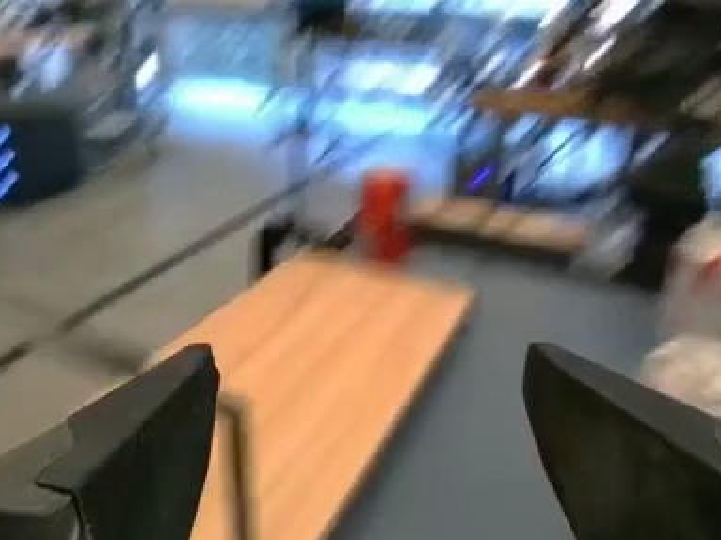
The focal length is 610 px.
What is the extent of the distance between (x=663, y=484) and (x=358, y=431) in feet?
1.184

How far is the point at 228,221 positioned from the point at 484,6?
182.5 centimetres

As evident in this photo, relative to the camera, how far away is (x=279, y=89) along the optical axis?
3.947m

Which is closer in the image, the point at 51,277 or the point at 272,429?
the point at 272,429

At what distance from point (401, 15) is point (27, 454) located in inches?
146.53

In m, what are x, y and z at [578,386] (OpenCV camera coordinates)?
(0.031, 0.017, 0.090)

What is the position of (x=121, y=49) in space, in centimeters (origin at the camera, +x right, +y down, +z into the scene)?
(-151.4, -139.5, 373.9)

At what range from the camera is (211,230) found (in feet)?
10.380

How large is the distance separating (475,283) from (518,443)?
28.8 cm

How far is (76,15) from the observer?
3.469m

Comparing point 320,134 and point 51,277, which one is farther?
point 320,134

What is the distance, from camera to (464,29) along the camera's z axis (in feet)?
11.230

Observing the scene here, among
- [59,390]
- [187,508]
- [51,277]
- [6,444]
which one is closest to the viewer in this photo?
[187,508]

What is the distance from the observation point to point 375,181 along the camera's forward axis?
71.3cm

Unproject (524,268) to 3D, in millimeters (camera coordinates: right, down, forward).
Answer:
(208, -2, 799)

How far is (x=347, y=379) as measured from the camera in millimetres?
474

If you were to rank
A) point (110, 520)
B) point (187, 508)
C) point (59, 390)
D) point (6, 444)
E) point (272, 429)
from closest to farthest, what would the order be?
point (110, 520), point (187, 508), point (272, 429), point (6, 444), point (59, 390)

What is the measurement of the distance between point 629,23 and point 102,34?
3785 mm

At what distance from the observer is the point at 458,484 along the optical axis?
1.459ft

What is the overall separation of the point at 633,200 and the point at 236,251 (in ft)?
8.032

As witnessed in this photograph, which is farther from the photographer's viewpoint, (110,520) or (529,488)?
(529,488)

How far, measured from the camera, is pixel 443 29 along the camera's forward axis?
3453 mm

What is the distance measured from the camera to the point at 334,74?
367.8 centimetres
